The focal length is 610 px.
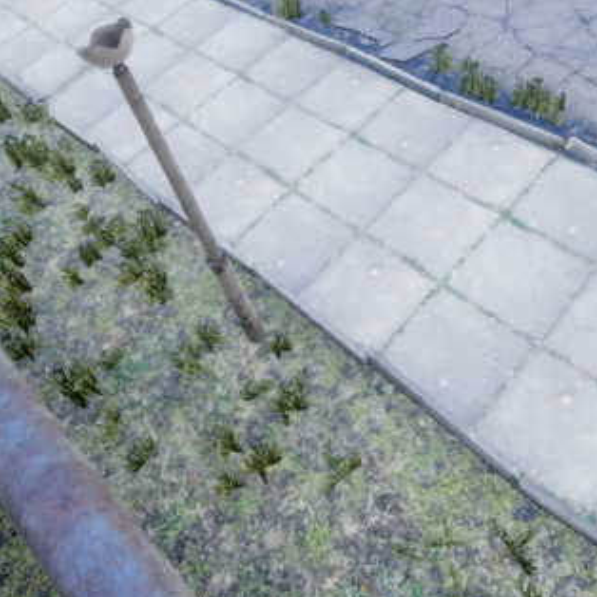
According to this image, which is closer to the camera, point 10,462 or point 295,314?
point 10,462

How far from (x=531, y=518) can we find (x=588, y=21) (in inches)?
232

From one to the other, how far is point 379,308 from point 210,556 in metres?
2.50

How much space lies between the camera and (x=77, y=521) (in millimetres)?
3886

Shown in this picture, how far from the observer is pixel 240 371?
5.64 m

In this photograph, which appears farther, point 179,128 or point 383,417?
point 179,128

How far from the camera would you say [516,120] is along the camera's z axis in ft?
20.9

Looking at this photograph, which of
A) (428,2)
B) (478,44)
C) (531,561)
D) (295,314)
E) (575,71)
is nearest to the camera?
(531,561)

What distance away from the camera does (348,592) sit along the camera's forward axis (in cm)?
460

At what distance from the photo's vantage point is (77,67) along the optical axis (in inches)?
335

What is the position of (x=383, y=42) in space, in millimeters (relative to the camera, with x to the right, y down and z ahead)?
(1097, -3335, 7589)

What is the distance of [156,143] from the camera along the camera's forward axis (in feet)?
11.8

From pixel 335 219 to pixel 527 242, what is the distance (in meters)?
1.90

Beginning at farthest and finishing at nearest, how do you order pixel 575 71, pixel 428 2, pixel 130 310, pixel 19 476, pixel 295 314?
1. pixel 428 2
2. pixel 575 71
3. pixel 130 310
4. pixel 295 314
5. pixel 19 476

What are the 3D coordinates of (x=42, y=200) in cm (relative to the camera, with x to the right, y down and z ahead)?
(-309, -121, 728)

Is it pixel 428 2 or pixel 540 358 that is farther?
pixel 428 2

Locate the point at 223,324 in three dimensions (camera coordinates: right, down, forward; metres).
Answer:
(-0.72, 0.22, 5.93)

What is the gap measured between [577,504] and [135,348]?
13.1ft

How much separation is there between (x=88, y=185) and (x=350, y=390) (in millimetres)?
4166

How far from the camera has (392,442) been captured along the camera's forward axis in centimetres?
507

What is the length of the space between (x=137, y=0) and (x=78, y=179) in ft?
12.9

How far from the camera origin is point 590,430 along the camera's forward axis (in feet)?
15.8

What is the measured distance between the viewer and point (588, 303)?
535 centimetres
